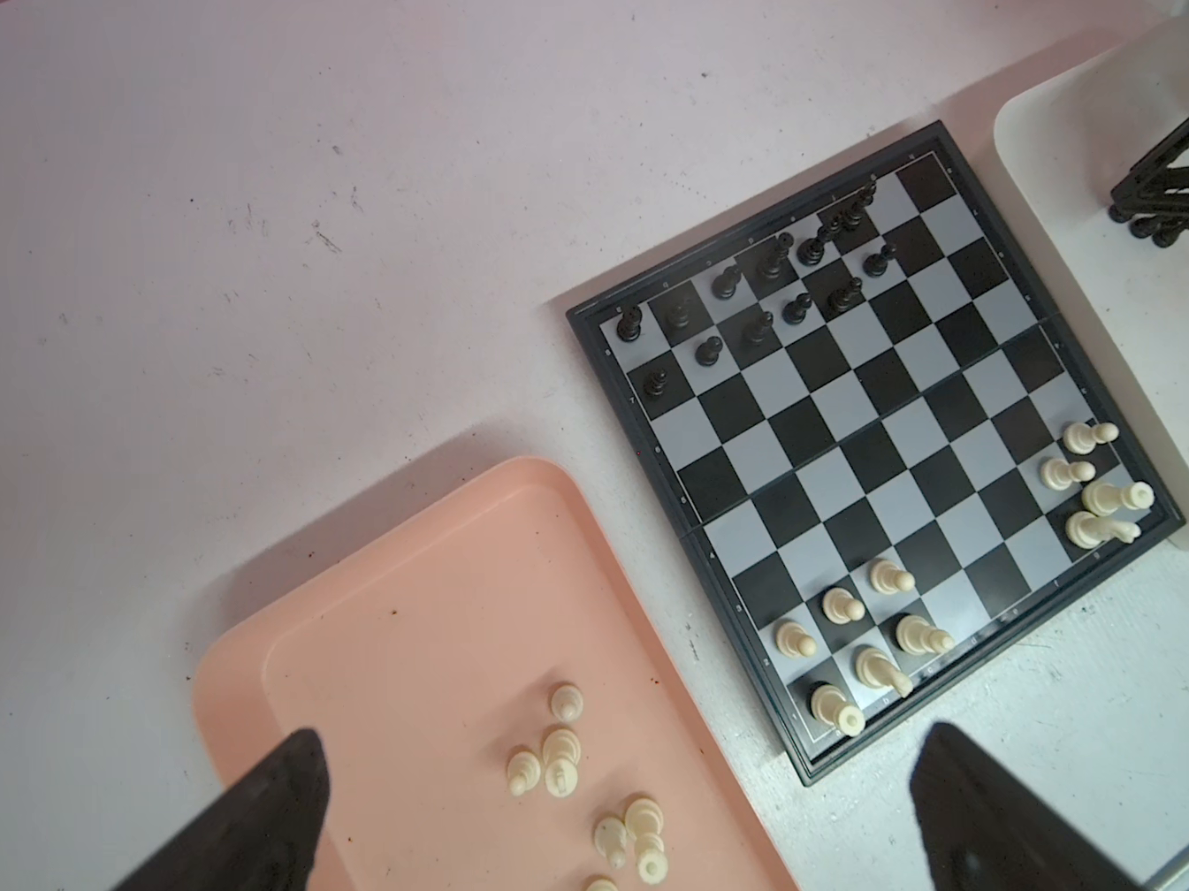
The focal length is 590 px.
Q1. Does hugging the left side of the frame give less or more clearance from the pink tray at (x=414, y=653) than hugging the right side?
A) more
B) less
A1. B

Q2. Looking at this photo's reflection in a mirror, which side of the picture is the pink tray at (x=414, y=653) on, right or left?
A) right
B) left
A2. A

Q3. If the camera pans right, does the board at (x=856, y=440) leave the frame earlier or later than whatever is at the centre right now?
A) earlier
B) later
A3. B

